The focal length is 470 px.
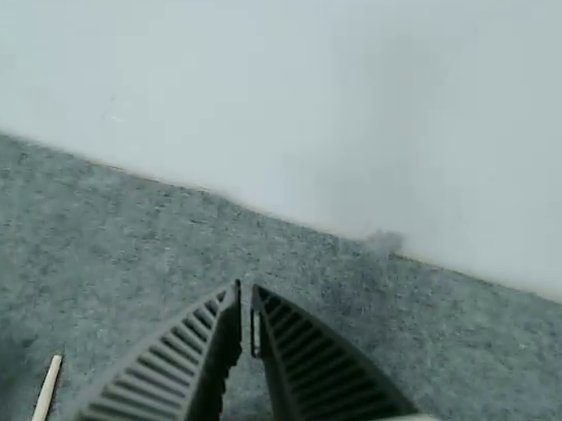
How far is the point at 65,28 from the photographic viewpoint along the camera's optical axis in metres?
0.280

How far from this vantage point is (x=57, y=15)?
10.86 inches

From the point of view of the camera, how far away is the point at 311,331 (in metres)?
0.104

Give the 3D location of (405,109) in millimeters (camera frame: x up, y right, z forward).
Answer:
(56, 69, 261)

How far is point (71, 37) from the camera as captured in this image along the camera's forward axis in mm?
283

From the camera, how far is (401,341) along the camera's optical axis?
0.886ft

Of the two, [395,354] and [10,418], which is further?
[395,354]

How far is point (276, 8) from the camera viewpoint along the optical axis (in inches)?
9.42

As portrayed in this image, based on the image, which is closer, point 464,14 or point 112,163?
point 464,14

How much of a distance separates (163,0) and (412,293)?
22.2 cm

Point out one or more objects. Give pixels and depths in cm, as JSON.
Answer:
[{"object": "wall", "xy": [281, 73], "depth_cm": 26.3}]

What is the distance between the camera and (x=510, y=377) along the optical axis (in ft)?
0.889

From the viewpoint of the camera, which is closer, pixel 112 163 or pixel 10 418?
pixel 10 418

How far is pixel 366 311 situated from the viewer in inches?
10.87

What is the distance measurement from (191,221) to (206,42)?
10.4 cm

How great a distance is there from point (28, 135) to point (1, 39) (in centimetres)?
6.1

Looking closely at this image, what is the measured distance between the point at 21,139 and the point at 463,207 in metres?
0.283

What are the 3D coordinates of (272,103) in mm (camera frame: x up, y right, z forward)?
(63, -5, 277)
